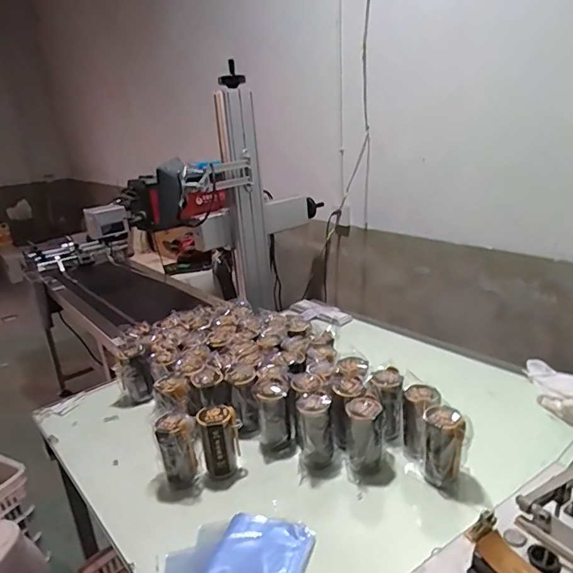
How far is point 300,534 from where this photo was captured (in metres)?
0.765

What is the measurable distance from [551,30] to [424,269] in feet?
2.845

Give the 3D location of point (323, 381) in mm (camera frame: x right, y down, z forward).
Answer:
(77, 194, 961)

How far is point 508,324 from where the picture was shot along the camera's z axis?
5.152 feet

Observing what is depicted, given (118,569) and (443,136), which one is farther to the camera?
(443,136)

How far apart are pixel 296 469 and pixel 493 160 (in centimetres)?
137.2

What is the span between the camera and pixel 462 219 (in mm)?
1866

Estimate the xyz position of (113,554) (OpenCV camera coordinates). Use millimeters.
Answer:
(-416, 643, 1127)

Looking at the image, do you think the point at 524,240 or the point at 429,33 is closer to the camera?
the point at 429,33

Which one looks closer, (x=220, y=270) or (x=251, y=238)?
(x=251, y=238)

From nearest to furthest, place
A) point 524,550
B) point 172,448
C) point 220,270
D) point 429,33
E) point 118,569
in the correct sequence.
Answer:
1. point 524,550
2. point 172,448
3. point 118,569
4. point 429,33
5. point 220,270

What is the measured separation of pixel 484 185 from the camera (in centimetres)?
178.0

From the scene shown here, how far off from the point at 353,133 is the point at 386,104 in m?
0.154

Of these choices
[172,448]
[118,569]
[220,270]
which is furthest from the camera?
[220,270]

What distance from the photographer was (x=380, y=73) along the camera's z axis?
170.3 cm

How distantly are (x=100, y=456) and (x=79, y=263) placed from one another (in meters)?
1.277

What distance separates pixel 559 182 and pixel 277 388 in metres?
1.353

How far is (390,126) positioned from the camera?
173.3cm

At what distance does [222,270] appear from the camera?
2284 mm

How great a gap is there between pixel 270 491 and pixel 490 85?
147.7cm

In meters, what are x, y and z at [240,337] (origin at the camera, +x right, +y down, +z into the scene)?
(-0.116, 0.130, 1.190)

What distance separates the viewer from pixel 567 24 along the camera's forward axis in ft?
4.798

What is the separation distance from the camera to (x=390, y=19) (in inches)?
63.71
